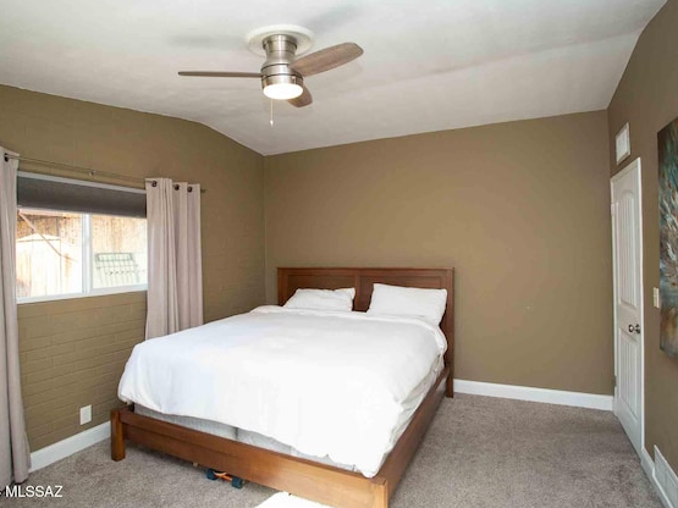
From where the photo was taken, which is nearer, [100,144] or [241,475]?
[241,475]

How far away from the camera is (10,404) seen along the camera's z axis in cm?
229

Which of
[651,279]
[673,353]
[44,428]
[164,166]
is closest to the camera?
[673,353]

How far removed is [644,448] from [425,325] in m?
1.53

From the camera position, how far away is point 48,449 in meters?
2.54

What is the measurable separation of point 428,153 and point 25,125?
10.5 feet

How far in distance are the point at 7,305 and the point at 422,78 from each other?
10.1 feet

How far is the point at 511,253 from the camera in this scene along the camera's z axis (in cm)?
349

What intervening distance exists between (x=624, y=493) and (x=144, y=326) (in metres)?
3.46

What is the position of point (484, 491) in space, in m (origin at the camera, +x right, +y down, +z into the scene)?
(0.82, 1.35, 2.13)

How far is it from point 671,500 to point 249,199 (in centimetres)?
417

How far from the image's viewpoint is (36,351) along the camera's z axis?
252 cm

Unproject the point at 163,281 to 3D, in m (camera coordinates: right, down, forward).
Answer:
(-1.46, 0.23, 3.18)

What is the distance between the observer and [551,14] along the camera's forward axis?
198 cm

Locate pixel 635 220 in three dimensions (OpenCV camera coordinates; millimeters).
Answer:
(1922, -217, 2414)

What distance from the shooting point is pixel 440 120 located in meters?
3.53

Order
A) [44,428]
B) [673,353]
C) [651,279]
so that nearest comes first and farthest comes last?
1. [673,353]
2. [651,279]
3. [44,428]

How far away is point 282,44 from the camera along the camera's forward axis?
2.03 metres

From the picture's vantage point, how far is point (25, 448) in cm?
235

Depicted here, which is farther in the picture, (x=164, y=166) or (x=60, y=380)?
(x=164, y=166)

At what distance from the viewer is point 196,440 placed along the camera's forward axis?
2.21m

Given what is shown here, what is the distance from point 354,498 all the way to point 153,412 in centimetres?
143

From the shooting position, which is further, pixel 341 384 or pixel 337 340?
pixel 337 340
